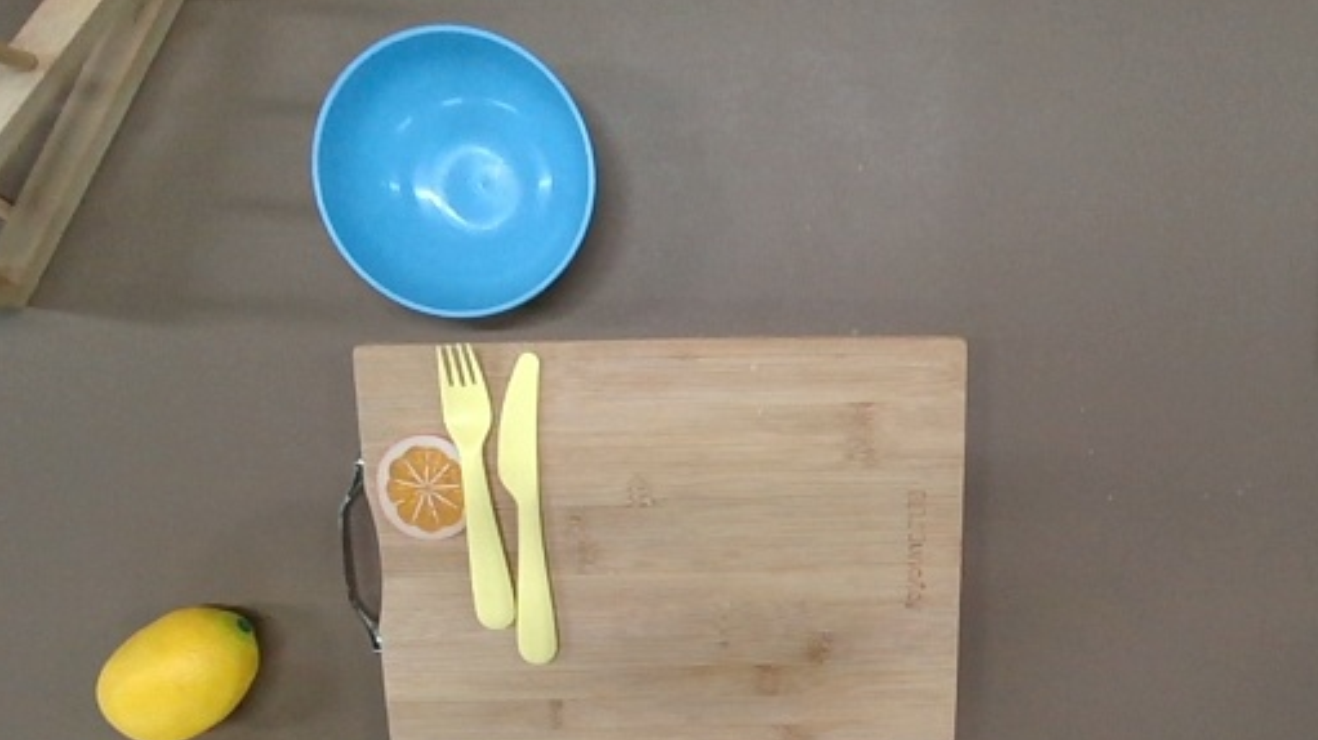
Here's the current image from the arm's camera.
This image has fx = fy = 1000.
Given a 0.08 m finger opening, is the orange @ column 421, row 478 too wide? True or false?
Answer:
False
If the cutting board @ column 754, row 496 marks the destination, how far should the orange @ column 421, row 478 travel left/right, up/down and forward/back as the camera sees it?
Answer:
0.181 m to the right, 0.010 m down and 0.010 m forward
